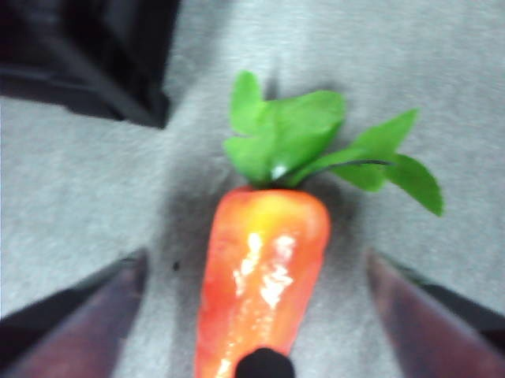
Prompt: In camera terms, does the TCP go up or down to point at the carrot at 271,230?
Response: up

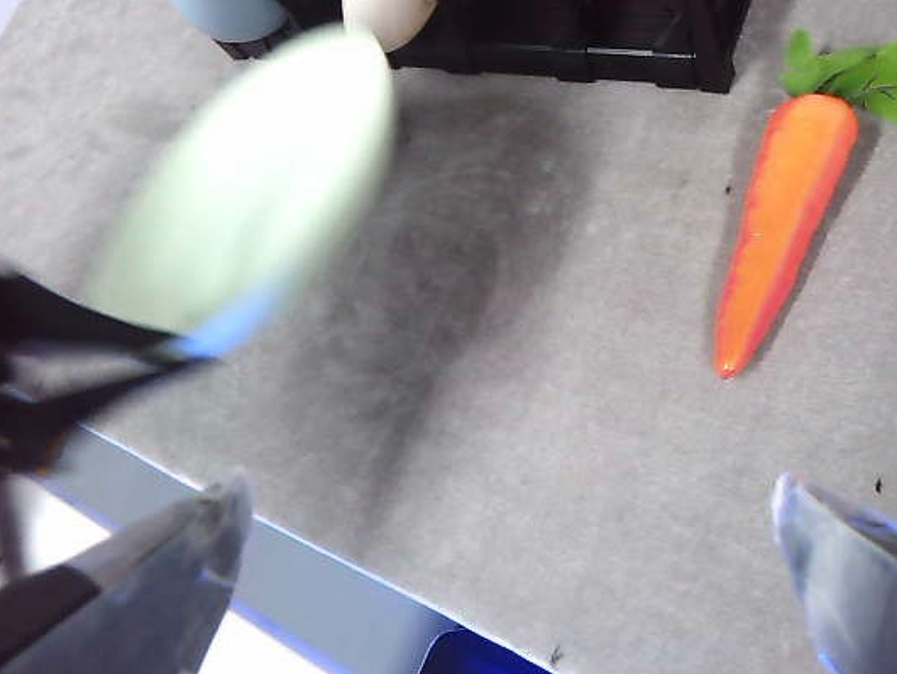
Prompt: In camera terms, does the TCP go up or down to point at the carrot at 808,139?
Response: up

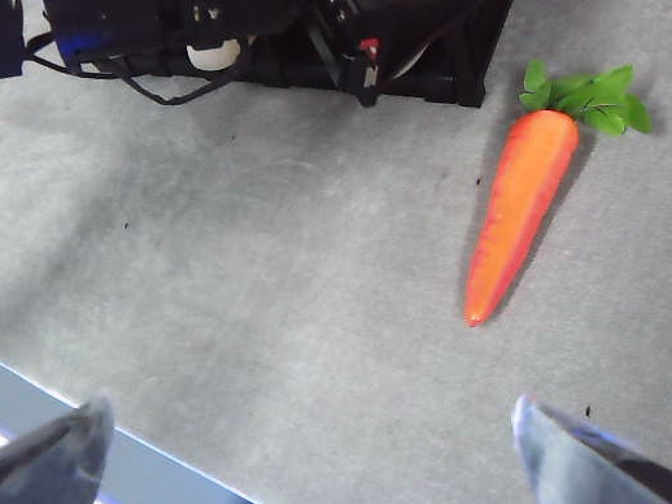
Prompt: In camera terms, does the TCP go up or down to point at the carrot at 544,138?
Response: up

